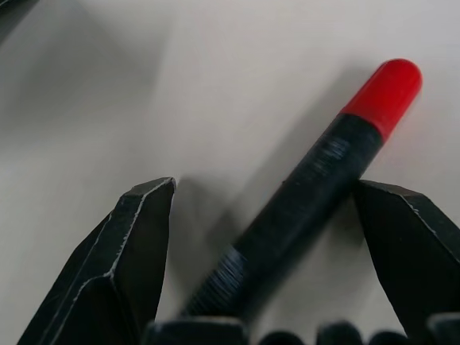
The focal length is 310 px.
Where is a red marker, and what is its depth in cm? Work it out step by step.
Location: (296, 213)
Edge pixels: (286, 179), (330, 215)
Apparent size = √((330 - 286)² + (215 - 179)²) = 57 px
Real size ≈ 1.6 cm
Distance = focal length × real size / apparent size = 310 × 1.6 / 57 = 8.7 cm
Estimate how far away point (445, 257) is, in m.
0.060
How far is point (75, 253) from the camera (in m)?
0.063
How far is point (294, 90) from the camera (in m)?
0.124
